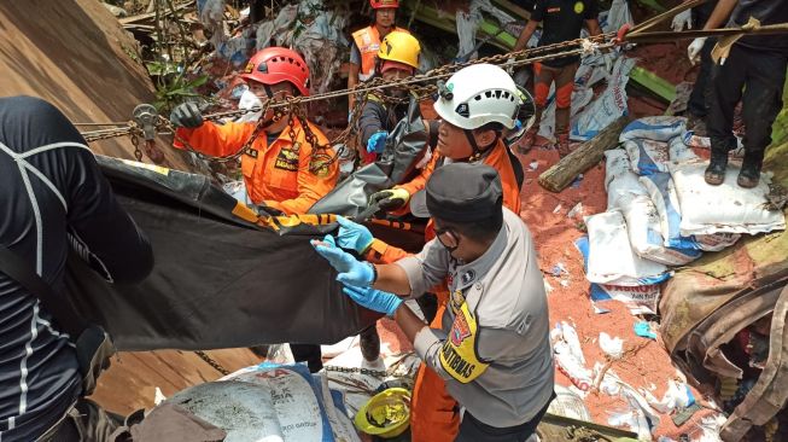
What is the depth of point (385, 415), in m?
2.943
